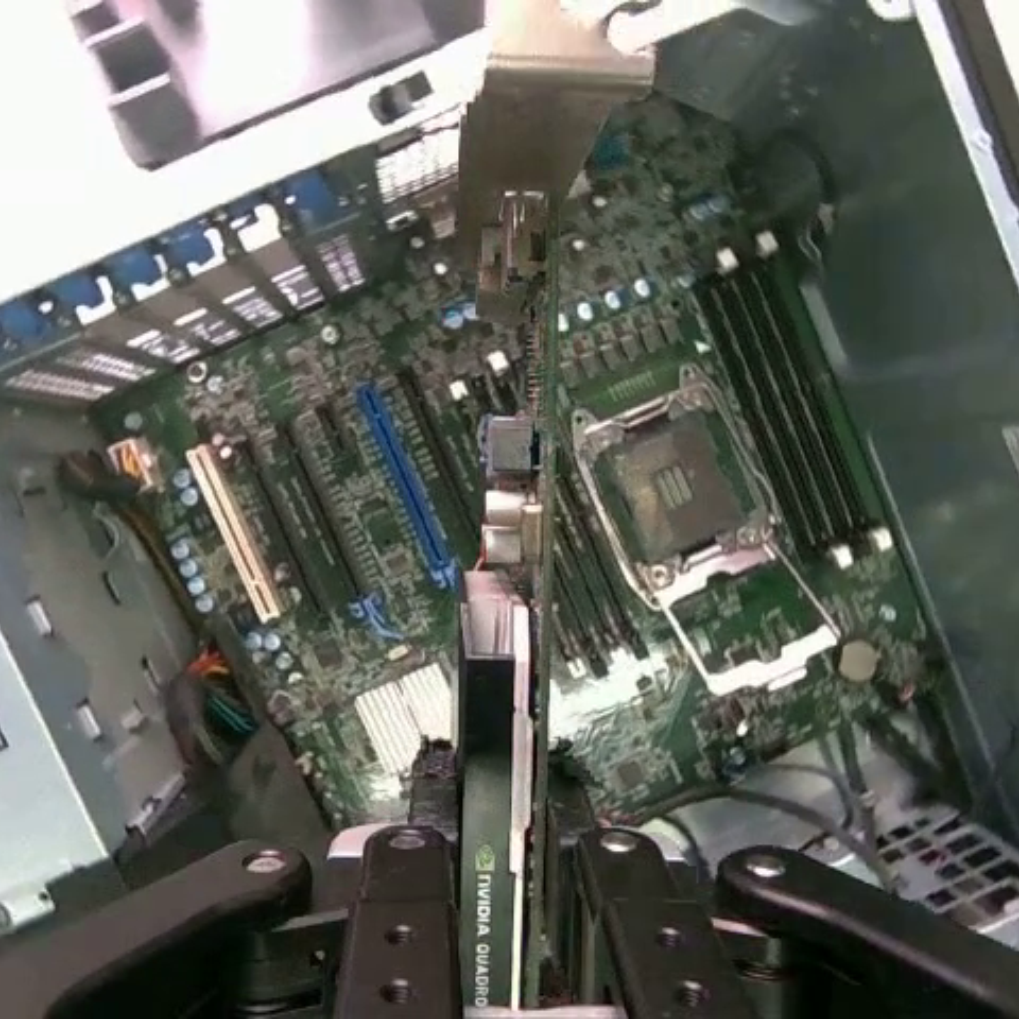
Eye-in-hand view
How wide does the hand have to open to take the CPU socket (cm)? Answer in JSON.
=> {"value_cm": 7.9}
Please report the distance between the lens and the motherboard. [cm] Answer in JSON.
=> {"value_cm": 40.4}
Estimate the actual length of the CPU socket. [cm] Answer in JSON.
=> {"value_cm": 13.9}
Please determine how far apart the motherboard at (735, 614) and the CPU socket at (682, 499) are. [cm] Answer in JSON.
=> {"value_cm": 6.2}
